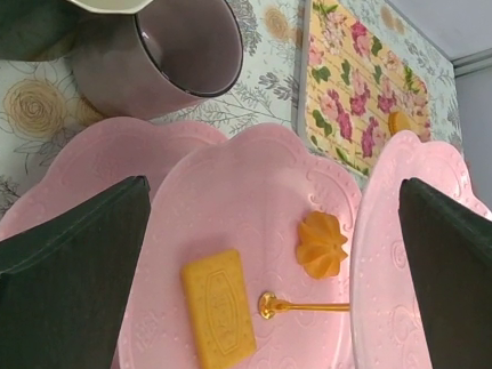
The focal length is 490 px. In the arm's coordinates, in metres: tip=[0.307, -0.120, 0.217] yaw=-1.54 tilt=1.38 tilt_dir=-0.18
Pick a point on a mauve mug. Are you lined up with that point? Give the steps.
Mauve mug: pixel (127, 70)
Spot straight below the gripper: (4, 254)
Gap right in the image ≈ 0.025 m
Gap up in the image ≈ 0.106 m
Image right, in the arm's axes = (cos(yaw), sin(yaw)) = (cos(-1.54), sin(-1.54)) = (0.031, -1.000)
Image up, in the arm's axes = (-sin(yaw), cos(yaw)) = (1.000, 0.031)
Move = gap right × image right + gap up × image up = 0.025 × (0.031, -1.000) + 0.106 × (1.000, 0.031) = (0.107, -0.022) m
Goal = tip + move = (0.307, -0.120) + (0.107, -0.022) = (0.414, -0.142) m
Distance to move = √(0.107² + (-0.022)²) = 0.109 m
Lined up (within 0.02 m)? 0.109 ≥ 0.02, so no
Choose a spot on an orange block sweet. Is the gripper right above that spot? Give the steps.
Orange block sweet: pixel (214, 283)
Spot straight below the gripper: (4, 254)
Gap right in the image ≈ 0.062 m
Gap up in the image ≈ -0.018 m
Image right, in the arm's axes = (cos(yaw), sin(yaw)) = (cos(-1.54), sin(-1.54)) = (0.031, -1.000)
Image up, in the arm's axes = (-sin(yaw), cos(yaw)) = (1.000, 0.031)
Move = gap right × image right + gap up × image up = 0.062 × (0.031, -1.000) + (-0.018) × (1.000, 0.031) = (-0.016, -0.063) m
Goal = tip + move = (0.307, -0.120) + (-0.016, -0.063) = (0.291, -0.183) m
Distance to move = √((-0.016)² + (-0.063)²) = 0.065 m
Lined up (within 0.02 m)? 0.065 ≥ 0.02, so no
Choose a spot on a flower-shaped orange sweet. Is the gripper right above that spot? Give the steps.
Flower-shaped orange sweet: pixel (321, 255)
Spot straight below the gripper: (4, 254)
Gap right in the image ≈ 0.142 m
Gap up in the image ≈ 0.005 m
Image right, in the arm's axes = (cos(yaw), sin(yaw)) = (cos(-1.54), sin(-1.54)) = (0.031, -1.000)
Image up, in the arm's axes = (-sin(yaw), cos(yaw)) = (1.000, 0.031)
Move = gap right × image right + gap up × image up = 0.142 × (0.031, -1.000) + 0.005 × (1.000, 0.031) = (0.009, -0.142) m
Goal = tip + move = (0.307, -0.120) + (0.009, -0.142) = (0.316, -0.262) m
Distance to move = √(0.009² + (-0.142)²) = 0.142 m
Lined up (within 0.02 m)? 0.142 ≥ 0.02, so no
